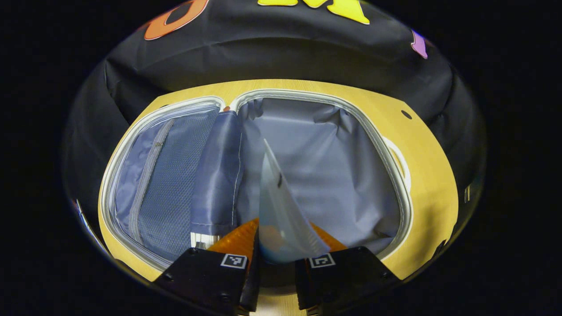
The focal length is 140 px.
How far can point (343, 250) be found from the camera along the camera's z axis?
2.64 inches

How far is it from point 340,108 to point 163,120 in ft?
1.044

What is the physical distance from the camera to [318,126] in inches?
9.88

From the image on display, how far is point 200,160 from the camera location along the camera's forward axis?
0.125m

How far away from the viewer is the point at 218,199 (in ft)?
0.348

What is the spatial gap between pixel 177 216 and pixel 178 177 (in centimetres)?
5.2

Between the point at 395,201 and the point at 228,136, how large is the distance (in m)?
0.220

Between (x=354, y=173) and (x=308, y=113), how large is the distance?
0.139 m

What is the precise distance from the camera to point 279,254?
0.085m

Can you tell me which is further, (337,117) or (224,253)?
(337,117)

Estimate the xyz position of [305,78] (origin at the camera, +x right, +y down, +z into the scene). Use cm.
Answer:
(8.1, -29.4, 39.1)

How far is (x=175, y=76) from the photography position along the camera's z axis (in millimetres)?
303

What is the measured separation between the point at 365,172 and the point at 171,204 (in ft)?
0.857

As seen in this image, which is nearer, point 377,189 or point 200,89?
point 377,189

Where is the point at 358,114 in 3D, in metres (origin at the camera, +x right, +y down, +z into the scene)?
(0.127, -0.082, 0.199)

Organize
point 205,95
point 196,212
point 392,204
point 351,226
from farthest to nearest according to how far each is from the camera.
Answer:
point 205,95
point 351,226
point 392,204
point 196,212

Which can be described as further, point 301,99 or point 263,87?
point 263,87

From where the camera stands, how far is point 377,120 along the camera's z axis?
1.027 feet

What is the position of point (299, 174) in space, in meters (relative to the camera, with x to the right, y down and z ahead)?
(0.027, 0.026, 0.199)

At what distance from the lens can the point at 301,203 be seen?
0.174m

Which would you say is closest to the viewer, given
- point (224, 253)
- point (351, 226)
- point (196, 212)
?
point (224, 253)

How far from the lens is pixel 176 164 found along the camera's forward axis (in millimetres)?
145

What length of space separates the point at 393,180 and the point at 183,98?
55.0cm
